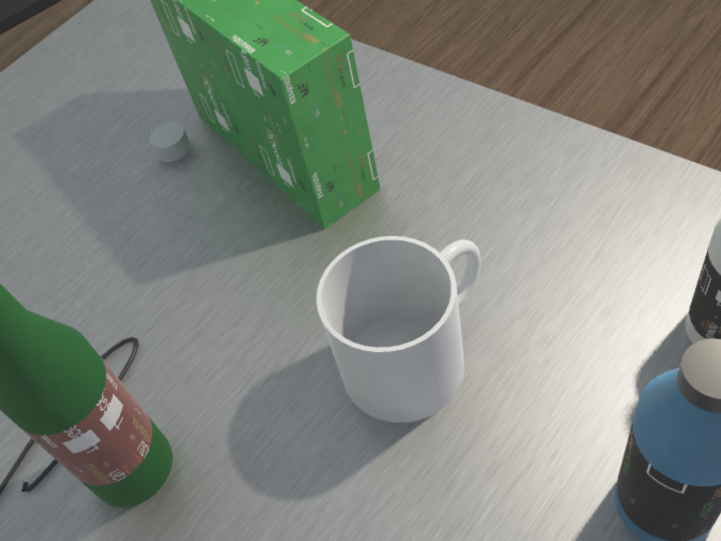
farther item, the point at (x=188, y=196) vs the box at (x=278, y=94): the point at (x=188, y=196)
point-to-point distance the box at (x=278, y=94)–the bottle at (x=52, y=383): 9.8in
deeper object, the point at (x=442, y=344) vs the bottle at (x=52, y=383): the point at (x=442, y=344)
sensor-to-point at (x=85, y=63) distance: 33.2in
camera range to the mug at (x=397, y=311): 22.9in
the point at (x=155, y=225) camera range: 26.9in
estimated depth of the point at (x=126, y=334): 24.3in
